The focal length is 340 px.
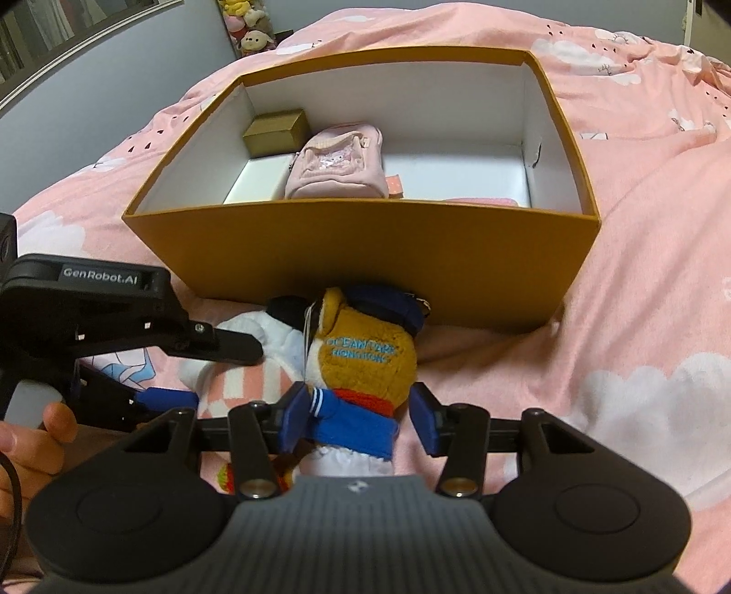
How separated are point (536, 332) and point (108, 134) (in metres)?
1.58

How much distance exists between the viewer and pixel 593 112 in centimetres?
30.7

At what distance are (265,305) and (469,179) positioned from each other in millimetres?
200

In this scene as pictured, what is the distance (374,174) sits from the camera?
0.827 feet

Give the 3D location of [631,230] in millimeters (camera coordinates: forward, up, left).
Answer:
(167, 52, -171)

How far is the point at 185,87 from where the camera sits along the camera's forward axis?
1259mm

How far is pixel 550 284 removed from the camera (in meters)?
0.15

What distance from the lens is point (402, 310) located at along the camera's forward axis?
17.2 centimetres

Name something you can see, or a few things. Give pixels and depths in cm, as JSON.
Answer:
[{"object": "box", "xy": [361, 256], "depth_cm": 16.8}]

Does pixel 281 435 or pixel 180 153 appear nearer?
pixel 281 435

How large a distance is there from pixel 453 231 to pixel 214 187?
0.25 meters

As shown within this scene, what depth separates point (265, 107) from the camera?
1.001ft

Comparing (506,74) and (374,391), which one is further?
(506,74)

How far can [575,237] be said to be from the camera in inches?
4.89

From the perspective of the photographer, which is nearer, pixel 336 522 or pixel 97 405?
pixel 336 522

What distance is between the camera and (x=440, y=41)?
41.8 cm

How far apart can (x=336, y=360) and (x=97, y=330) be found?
0.364 feet

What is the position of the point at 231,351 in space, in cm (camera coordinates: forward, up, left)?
(16.3, -2.0, 6.7)
